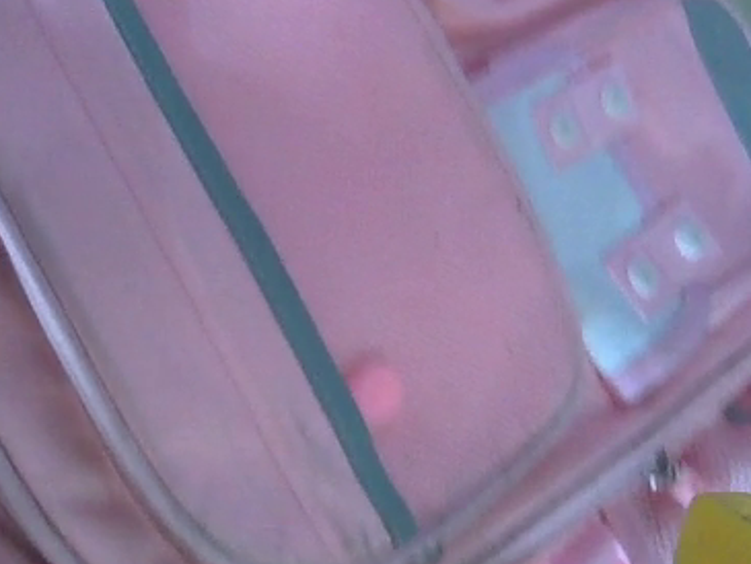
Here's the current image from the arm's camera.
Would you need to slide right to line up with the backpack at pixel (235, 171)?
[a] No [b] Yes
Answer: [a] No
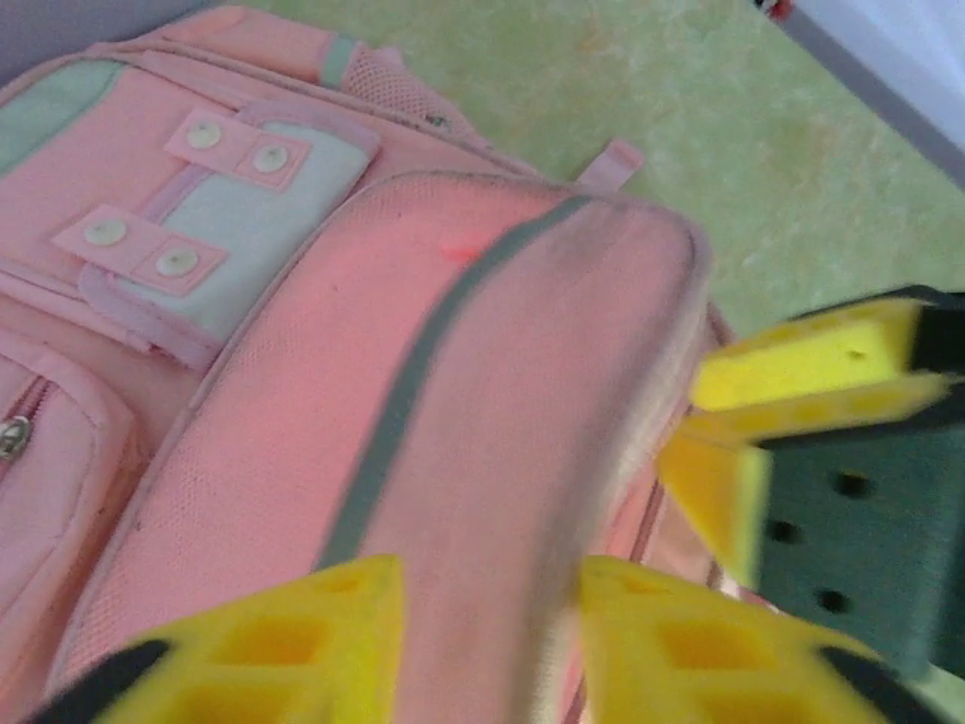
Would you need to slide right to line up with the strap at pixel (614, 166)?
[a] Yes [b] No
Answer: [a] Yes
